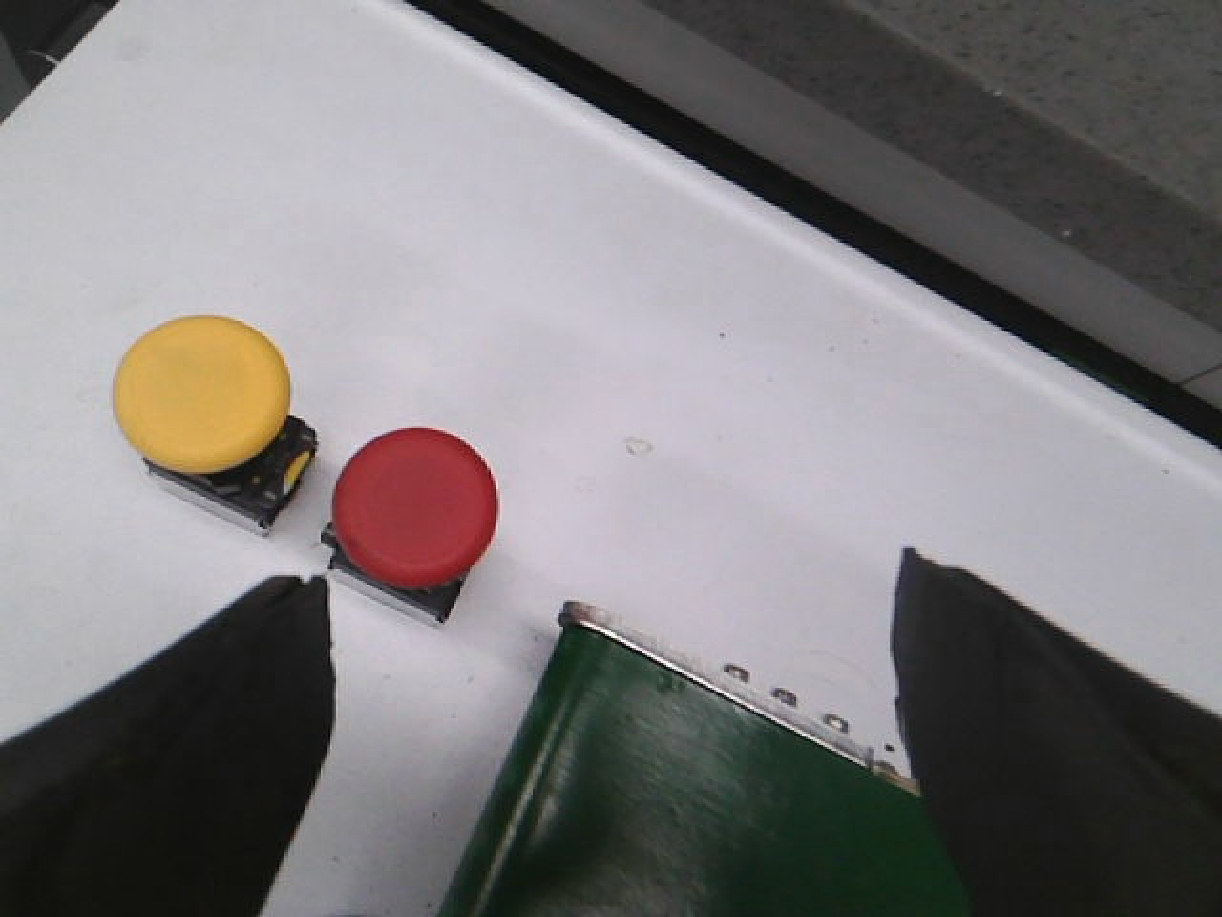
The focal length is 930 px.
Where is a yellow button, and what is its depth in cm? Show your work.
Pixel: (201, 383)
Opposite edges: (201, 318), (201, 472)
Size in pixels = 472 − 318 = 154 px
Physical size ≈ 3.8 cm
Distance = focal length × physical size ÷ size in pixels = 930 × 3.8 ÷ 154 = 22.9 cm
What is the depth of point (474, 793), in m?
0.27
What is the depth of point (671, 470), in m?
0.32
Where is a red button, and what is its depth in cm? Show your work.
Pixel: (413, 507)
Opposite edges: (333, 508), (497, 508)
Size in pixels = 497 − 333 = 164 px
Physical size ≈ 3.8 cm
Distance = focal length × physical size ÷ size in pixels = 930 × 3.8 ÷ 164 = 21.5 cm
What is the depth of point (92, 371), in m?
0.28
